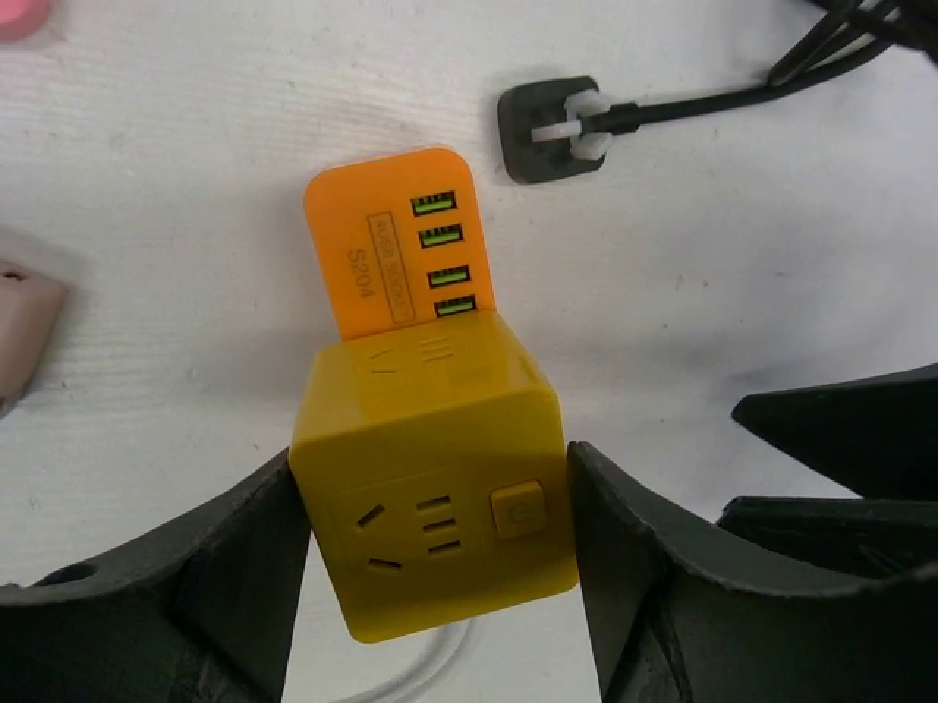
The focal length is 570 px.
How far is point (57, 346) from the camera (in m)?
0.182
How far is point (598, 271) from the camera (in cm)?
24.2
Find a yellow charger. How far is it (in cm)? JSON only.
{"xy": [428, 457], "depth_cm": 12.0}
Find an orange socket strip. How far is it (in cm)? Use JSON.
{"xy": [396, 226], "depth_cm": 16.0}
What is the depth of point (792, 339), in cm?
29.1
